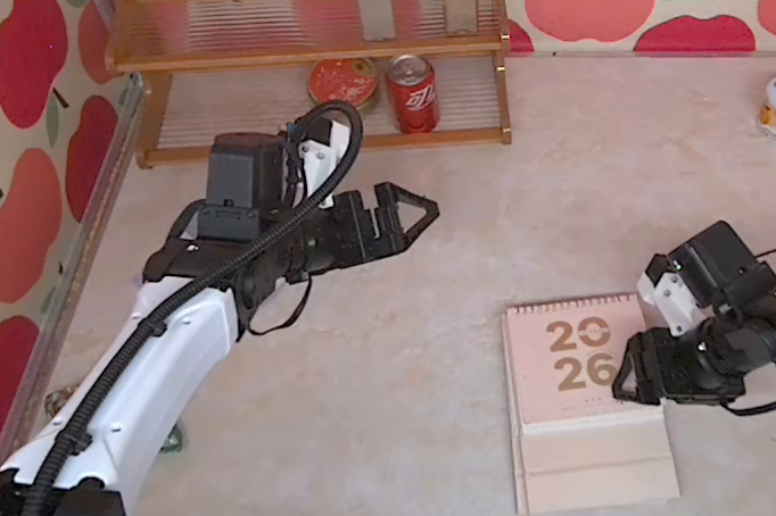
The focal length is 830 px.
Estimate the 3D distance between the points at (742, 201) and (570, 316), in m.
0.30
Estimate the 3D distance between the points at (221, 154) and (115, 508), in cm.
29.1
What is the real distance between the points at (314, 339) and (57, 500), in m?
0.54
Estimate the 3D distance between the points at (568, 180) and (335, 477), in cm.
46.3
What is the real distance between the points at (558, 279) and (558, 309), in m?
0.07
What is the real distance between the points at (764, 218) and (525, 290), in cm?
32.9
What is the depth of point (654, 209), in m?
1.07
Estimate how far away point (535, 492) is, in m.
0.82
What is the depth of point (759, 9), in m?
1.22
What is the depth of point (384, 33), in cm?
103.1
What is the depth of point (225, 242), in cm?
66.1
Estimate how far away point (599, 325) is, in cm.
91.0
